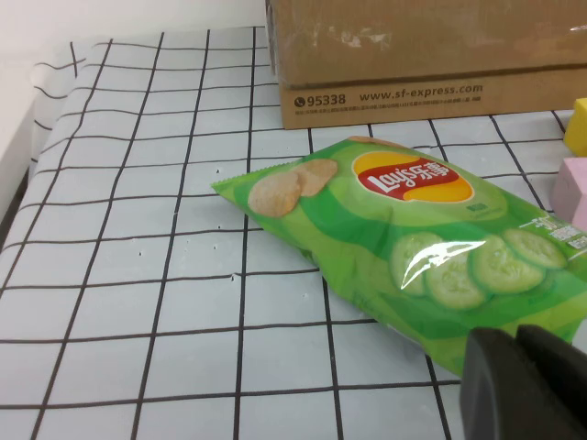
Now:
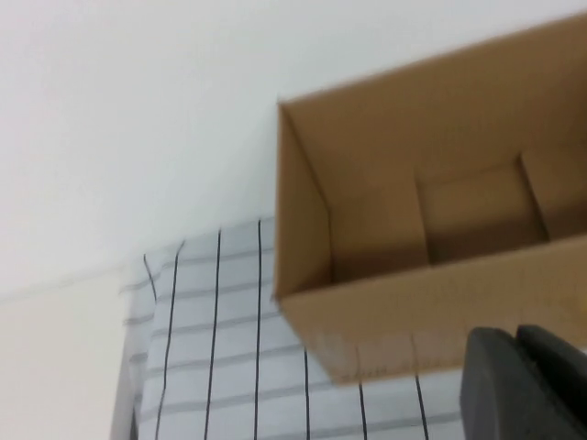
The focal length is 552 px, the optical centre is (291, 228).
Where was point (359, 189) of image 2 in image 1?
out of view
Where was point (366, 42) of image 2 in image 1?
out of view
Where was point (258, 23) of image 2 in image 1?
out of view
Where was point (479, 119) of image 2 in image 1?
out of view
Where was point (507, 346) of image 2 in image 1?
on the gripper
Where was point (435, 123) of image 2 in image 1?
out of view
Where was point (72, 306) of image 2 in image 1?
out of view
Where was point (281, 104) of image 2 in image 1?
out of view
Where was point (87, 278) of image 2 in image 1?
out of view
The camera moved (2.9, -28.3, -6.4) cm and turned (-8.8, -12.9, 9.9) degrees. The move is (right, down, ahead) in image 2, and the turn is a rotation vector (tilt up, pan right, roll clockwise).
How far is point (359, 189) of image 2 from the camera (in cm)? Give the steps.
Match in image 1: out of view, so can't triangulate
Depth: about 56.4 cm
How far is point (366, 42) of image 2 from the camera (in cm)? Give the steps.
Match in image 1: out of view, so can't triangulate
Depth: about 47.0 cm
